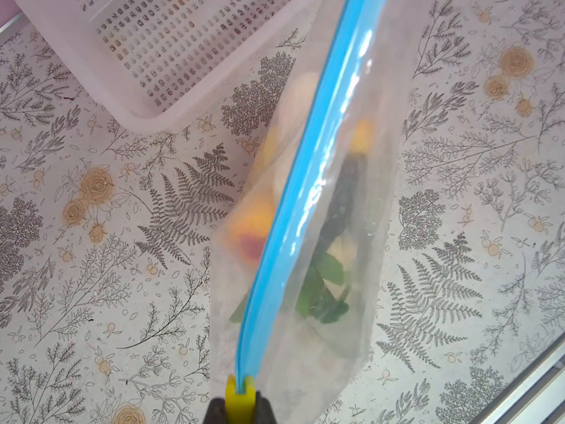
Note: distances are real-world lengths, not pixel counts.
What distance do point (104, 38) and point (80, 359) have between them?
14.94 inches

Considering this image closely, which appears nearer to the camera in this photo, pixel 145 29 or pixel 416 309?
pixel 416 309

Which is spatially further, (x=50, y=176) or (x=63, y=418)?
(x=50, y=176)

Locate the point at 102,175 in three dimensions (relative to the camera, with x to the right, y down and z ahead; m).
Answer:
(-0.228, -0.042, 0.383)

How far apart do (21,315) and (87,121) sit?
23.8 centimetres

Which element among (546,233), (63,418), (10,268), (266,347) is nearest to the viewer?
(266,347)

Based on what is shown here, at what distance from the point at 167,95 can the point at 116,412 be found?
359mm

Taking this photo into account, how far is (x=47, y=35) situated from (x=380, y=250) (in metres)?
0.41

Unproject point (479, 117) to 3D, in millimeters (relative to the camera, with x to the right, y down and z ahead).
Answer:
(232, -104, 430)

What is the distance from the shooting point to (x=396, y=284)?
1.271 feet

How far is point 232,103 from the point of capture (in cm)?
41.3

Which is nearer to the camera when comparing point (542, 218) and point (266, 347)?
point (266, 347)

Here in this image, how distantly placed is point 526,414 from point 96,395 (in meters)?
0.47

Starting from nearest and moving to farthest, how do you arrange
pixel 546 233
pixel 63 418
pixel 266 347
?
pixel 266 347 < pixel 63 418 < pixel 546 233

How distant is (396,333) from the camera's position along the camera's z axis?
378 mm

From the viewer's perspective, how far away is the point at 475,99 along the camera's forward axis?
435 millimetres

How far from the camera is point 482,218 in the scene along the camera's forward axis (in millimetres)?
408

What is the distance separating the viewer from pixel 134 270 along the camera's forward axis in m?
0.37

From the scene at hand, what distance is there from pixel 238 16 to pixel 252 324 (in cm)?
43.5

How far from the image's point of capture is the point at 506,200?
0.41m

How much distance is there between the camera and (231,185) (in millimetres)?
394

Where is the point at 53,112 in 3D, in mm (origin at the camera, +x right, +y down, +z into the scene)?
(-300, -121, 392)

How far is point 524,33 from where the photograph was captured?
0.46 meters
